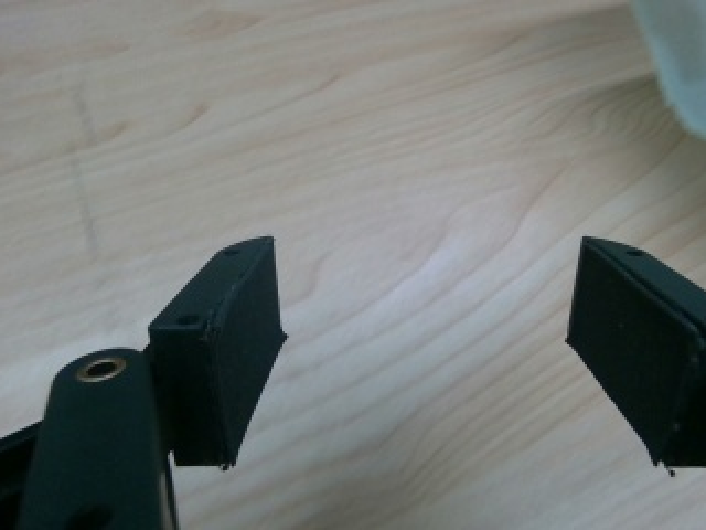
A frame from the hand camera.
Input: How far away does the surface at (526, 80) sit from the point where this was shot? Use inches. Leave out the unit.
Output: 9.3
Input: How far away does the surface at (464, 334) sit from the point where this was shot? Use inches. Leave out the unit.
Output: 6.1
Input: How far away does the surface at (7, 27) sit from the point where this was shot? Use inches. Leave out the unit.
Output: 9.6
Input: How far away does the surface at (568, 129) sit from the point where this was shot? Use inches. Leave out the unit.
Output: 8.5
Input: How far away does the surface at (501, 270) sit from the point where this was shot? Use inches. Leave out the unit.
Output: 6.7
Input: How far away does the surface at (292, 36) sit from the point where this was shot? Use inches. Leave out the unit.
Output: 9.8
